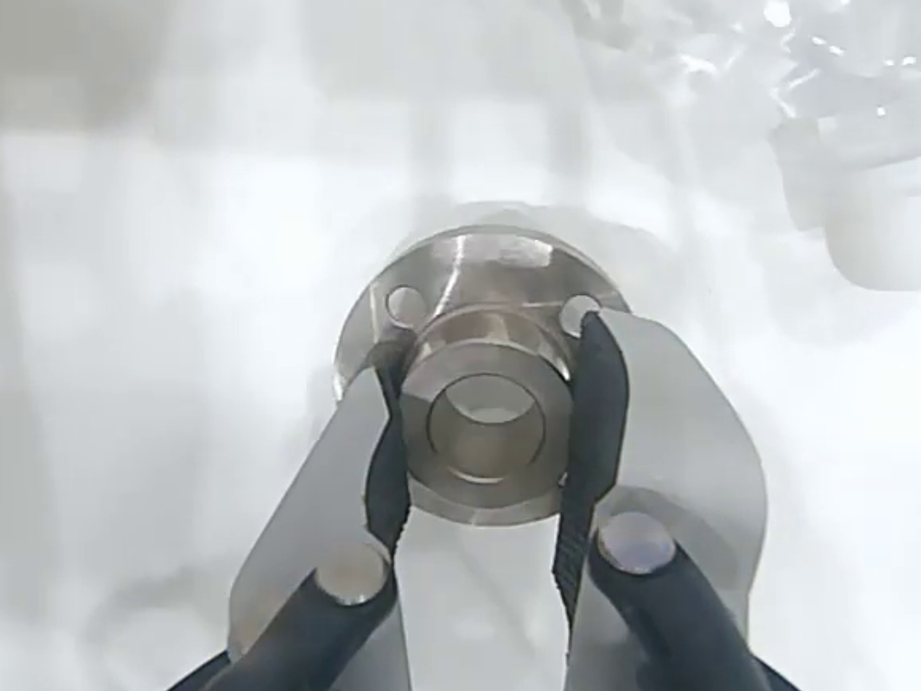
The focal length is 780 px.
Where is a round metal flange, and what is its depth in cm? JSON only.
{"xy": [475, 318], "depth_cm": 12.4}
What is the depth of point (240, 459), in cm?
17.4
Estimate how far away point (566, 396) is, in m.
0.121
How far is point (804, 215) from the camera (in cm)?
14.9
